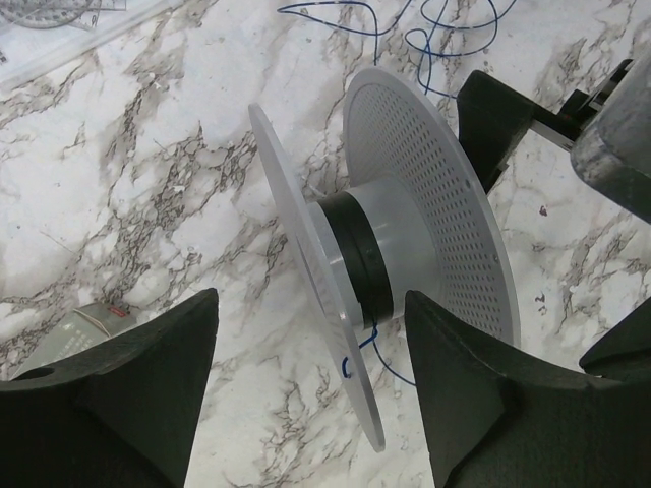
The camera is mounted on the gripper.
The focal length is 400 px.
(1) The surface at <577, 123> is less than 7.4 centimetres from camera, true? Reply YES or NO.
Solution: NO
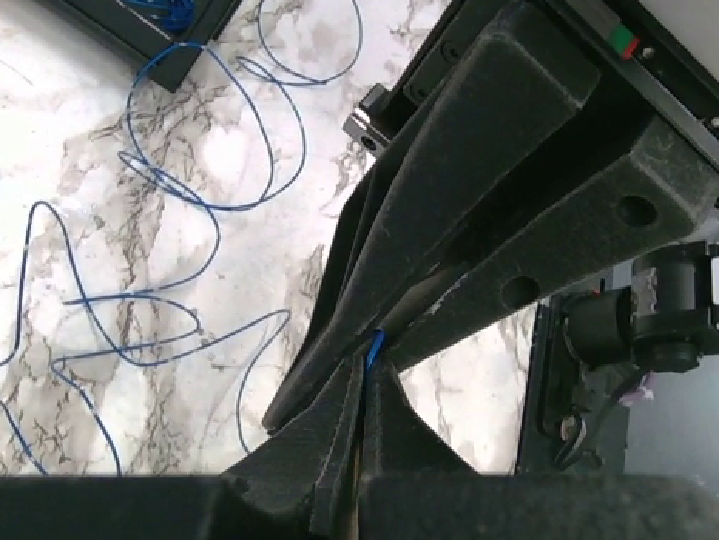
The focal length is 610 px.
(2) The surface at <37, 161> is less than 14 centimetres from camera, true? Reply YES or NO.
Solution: NO
